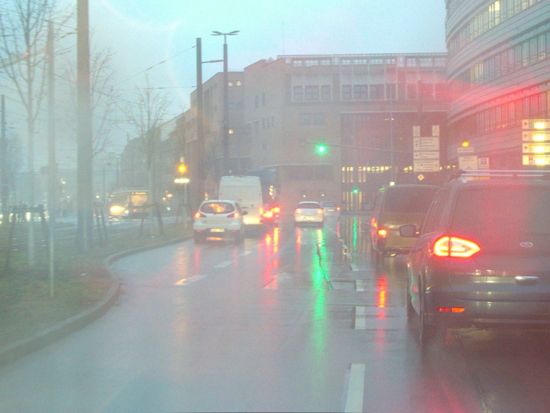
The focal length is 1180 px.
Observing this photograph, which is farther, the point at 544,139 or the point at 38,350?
the point at 544,139

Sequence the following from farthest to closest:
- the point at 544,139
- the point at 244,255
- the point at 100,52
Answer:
1. the point at 544,139
2. the point at 244,255
3. the point at 100,52

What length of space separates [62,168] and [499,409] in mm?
7288

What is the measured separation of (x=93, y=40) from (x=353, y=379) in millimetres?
20967

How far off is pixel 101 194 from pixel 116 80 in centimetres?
327

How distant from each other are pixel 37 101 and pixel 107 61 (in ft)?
38.5

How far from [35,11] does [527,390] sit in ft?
44.7

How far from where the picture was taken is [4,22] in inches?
823

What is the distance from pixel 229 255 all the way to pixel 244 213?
1542 millimetres

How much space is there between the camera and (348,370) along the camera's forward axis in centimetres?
1079

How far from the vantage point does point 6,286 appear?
18.9 m

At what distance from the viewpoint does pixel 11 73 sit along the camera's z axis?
2124 cm

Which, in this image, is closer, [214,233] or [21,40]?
[21,40]

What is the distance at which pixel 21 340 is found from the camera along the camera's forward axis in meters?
11.4

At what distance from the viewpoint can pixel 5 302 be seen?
50.3 ft

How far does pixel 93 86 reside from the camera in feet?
98.4

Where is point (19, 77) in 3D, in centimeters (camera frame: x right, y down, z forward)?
(-464, -232, 2136)

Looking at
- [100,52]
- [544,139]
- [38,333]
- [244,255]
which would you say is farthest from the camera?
[544,139]

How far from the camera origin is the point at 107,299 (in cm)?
1560

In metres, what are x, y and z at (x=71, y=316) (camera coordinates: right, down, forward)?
(-2.31, 1.24, 13.39)

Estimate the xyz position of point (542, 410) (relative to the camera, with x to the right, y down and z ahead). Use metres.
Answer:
(2.43, 1.84, 10.72)

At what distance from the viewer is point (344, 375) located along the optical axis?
10530 mm

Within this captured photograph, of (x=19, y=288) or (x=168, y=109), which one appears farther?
(x=168, y=109)
